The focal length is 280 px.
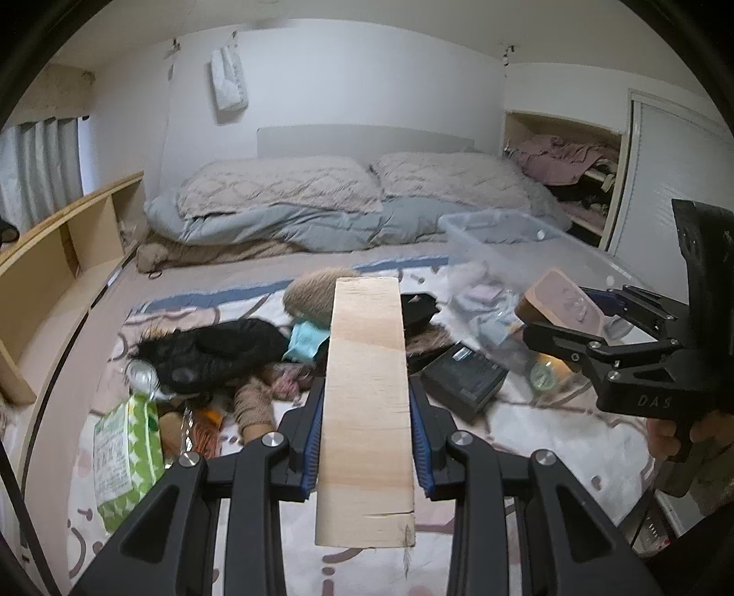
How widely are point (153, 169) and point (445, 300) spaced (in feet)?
4.291

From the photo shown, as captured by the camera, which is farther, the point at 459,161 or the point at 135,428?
the point at 459,161

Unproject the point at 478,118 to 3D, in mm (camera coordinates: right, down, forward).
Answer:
(650, -1117, 1224)

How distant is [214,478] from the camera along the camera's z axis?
6.1 centimetres

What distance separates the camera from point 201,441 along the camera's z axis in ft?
0.954

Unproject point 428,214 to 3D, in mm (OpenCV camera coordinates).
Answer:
(225, -348, 925)

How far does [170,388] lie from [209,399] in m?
0.071

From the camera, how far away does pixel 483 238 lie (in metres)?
0.593

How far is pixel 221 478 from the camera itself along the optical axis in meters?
0.061

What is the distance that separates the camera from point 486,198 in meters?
1.005

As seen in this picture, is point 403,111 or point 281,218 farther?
point 403,111

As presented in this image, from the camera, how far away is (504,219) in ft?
1.881

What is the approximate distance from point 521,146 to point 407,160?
848 mm

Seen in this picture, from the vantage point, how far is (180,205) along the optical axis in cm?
70.5

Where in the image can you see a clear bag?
(202, 433)

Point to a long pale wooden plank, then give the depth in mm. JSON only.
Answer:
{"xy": [366, 413], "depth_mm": 94}

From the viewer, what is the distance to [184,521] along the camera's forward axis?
0.042 meters

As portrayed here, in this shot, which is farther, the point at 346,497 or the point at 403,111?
the point at 403,111
